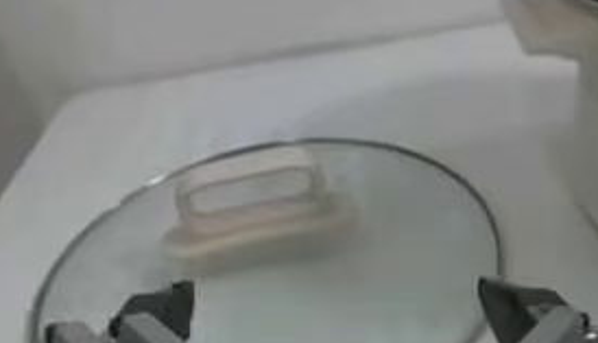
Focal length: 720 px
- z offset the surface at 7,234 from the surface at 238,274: 9.0 cm
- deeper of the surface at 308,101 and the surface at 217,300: the surface at 308,101
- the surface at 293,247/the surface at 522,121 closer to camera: the surface at 293,247
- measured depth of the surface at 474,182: 47.8 cm
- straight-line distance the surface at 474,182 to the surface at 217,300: 18.7 cm
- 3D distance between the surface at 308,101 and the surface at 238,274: 24.1 cm
